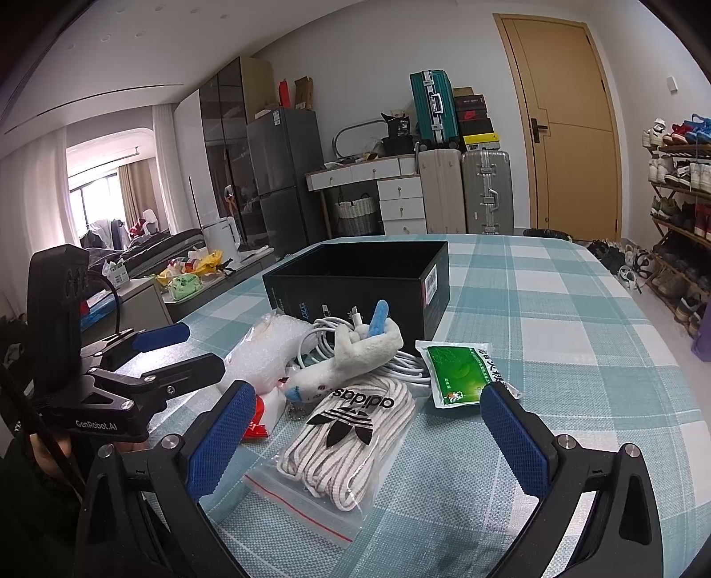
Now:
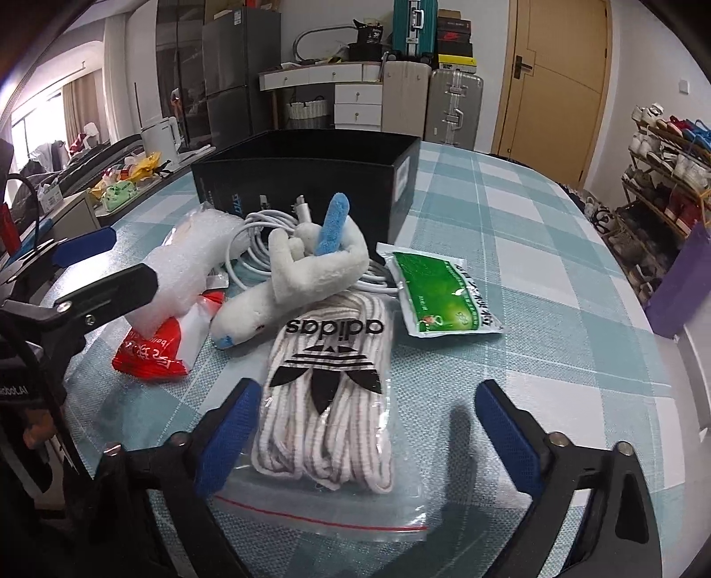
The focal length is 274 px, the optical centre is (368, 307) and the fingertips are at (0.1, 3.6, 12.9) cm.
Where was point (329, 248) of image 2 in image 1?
[375, 332]
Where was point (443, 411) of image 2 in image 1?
[466, 462]
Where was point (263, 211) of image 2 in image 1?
[326, 318]
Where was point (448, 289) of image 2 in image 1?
[470, 370]
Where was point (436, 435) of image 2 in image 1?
[459, 480]
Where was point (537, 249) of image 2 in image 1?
[560, 320]
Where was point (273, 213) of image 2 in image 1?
[334, 320]
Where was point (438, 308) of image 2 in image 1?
[460, 386]
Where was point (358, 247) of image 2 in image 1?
[394, 331]
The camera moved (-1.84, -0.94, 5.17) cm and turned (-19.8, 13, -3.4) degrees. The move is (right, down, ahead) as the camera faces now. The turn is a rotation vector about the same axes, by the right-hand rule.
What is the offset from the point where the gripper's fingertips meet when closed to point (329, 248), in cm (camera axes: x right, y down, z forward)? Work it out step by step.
Match in image 1: (375, 332)
Lens distortion: small
Without the rotation = (375, 332) rotated by (19.8, -13, 3.4) degrees = (312, 233)
Disparity in x = 312 - 329 = -17 px
Pixels from centre = 312 - 368 = -56 px
Depth = (focal length * move right - pixels from centre * move ahead) / disparity = (274 * (-1.84) - (-56) * 5.17) / (-17) = (-504.16 - (-289.52)) / (-17) = -214.64 / (-17) = 12.6 cm
Right of the camera = (x - centre x) * depth / focal length = (329 - 368) * 12.6 / 274 = -1.8 cm
Down from the camera = (y - centre y) * depth / focal length = (248 - 307) * 12.6 / 274 = -2.7 cm
From the fingertips = (right, down, depth) - fingertips = (-1.8, -2.7, 12.6) - (0.1, 3.6, 12.9) = (-1.9, -6.3, -0.3) cm
Between the fingers? no
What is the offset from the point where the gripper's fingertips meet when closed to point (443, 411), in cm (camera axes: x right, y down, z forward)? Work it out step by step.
Match in image 1: (466, 462)
Lens distortion: too large to triangulate
Depth: about 13.1 cm
Right of the camera: about 3.9 cm
Down from the camera: about 5.4 cm
From the fingertips = (right, down, depth) - fingertips = (3.9, 5.4, 13.1) - (0.1, 3.6, 12.9) = (3.8, 1.8, 0.2) cm
Between the fingers? maybe
